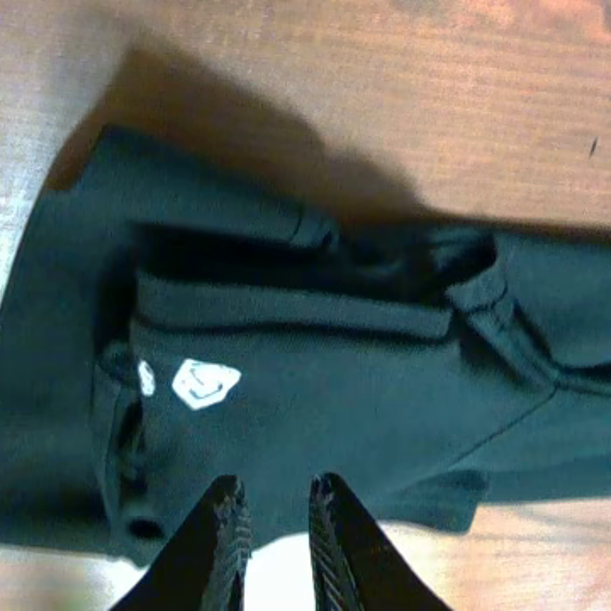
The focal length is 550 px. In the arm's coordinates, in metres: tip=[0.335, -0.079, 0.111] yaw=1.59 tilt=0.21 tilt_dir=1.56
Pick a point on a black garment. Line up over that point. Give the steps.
Black garment: at (462, 357)
Spot straight below the gripper: (215, 275)
Gap right in the image: about 0.094 m
Gap up in the image: about -0.041 m
Image right, in the arm's axes = (cos(yaw), sin(yaw)) = (cos(1.59), sin(1.59)) = (-0.019, 1.000)
Image up, in the arm's axes = (-sin(yaw), cos(yaw)) = (-1.000, -0.019)
Move = gap right * image right + gap up * image up = 0.094 * (-0.019, 1.000) + (-0.041) * (-1.000, -0.019) = (0.039, 0.095) m
Target = tip + move = (0.335, -0.079) + (0.039, 0.095) = (0.374, 0.016) m
Distance to move = sqrt(0.039^2 + 0.095^2) = 0.103 m
Lined up already (within 0.02 m)? 0.103 >= 0.02, so no
